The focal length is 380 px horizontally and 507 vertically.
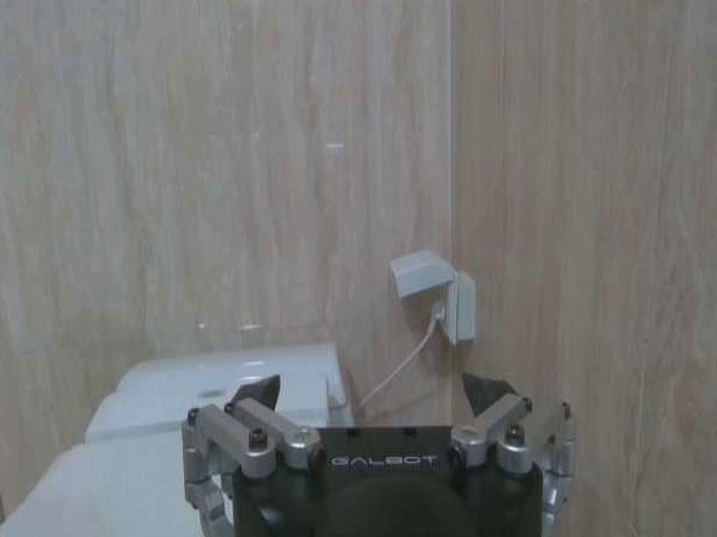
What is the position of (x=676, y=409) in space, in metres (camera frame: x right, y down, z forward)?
(0.272, 0.090, 0.322)

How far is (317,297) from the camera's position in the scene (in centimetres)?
86.7

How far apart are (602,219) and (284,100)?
0.62 m

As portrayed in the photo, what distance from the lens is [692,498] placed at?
0.31 metres

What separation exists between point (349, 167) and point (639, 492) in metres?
0.64

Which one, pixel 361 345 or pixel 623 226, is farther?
pixel 361 345

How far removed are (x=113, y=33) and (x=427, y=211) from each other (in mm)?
708

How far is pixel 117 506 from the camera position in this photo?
1.583 ft

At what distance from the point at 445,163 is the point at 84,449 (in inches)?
29.94

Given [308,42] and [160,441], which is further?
[308,42]

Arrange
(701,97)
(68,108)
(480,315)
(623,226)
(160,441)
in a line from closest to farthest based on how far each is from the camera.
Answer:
(701,97) → (623,226) → (160,441) → (480,315) → (68,108)

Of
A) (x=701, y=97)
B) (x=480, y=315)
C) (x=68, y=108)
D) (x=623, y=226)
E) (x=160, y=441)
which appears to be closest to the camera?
(x=701, y=97)

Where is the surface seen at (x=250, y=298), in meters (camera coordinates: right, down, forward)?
(-0.242, 0.051, 0.855)

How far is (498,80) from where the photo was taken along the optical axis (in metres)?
0.62

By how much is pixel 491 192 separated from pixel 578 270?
240 millimetres

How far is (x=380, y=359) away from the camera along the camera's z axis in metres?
0.89

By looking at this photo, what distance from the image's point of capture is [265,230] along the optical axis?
837 millimetres

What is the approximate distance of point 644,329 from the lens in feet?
1.16

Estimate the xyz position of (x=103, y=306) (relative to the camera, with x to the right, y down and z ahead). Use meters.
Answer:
(-0.561, 0.063, 0.831)

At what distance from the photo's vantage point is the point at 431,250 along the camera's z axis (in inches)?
34.33

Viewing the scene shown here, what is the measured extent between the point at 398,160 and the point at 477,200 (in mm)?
202

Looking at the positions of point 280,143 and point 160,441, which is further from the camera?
point 280,143

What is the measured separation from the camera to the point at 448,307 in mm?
744
